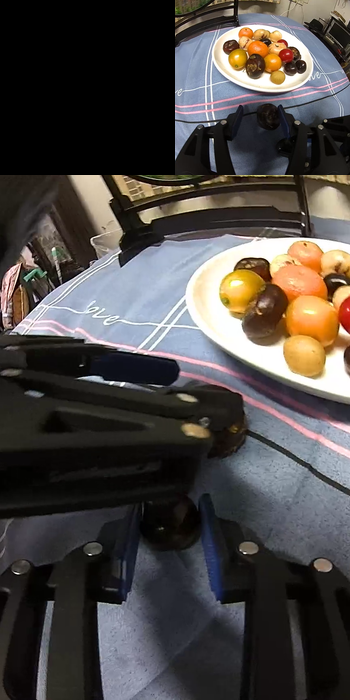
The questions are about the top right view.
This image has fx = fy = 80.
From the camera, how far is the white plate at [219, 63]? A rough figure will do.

Around 14 cm.

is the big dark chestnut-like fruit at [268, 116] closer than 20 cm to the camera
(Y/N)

Y

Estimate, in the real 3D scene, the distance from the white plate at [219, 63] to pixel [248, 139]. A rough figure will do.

About 15 cm, straight-line.

